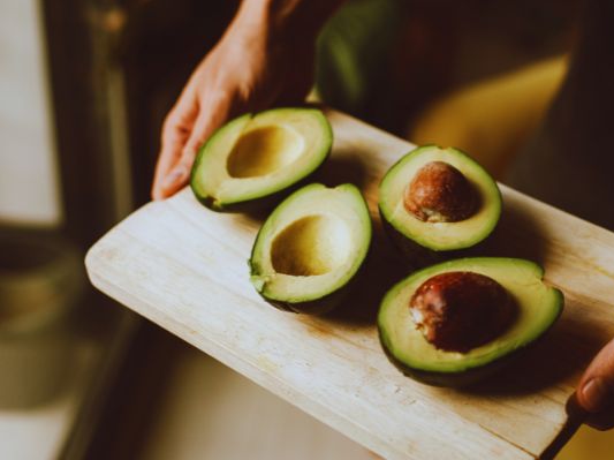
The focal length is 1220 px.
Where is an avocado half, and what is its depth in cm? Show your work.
Pixel: (482, 356)
Edges: (385, 349), (560, 292)
Span in the image = sqrt((560 - 385)^2 + (349 - 292)^2) = 184 px
True span ≈ 9.5 cm
Distance = focal length * true span / span in the image = 1220 * 9.5 / 184 = 63.0 cm
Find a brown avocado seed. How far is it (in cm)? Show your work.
Pixel: (461, 310)
Edges: (409, 310), (515, 309)
Span in the image = sqrt((515 - 409)^2 + (310 - 309)^2) = 106 px
True span ≈ 5.4 cm
Distance = focal length * true span / span in the image = 1220 * 5.4 / 106 = 62.2 cm
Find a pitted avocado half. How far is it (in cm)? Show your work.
Pixel: (259, 157)
Edges: (192, 189), (328, 123)
Span in the image = sqrt((328 - 192)^2 + (189 - 123)^2) = 151 px
True span ≈ 9.0 cm
Distance = focal length * true span / span in the image = 1220 * 9.0 / 151 = 72.7 cm
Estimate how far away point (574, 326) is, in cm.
68.0
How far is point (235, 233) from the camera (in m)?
0.72
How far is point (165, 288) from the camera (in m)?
0.68
